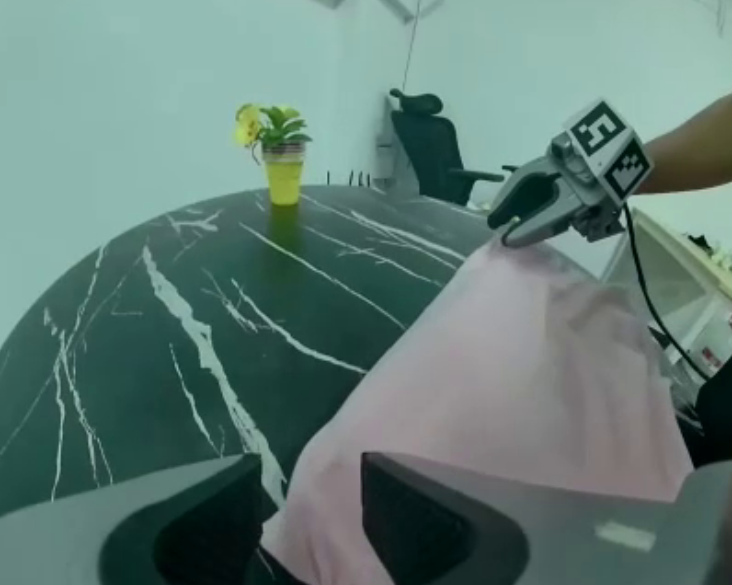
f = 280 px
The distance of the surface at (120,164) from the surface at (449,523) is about 78cm.
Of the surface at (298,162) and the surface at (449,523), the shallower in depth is the surface at (449,523).
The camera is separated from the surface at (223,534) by 5cm.
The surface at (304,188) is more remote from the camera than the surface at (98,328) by 37cm.
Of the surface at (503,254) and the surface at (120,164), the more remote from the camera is the surface at (120,164).
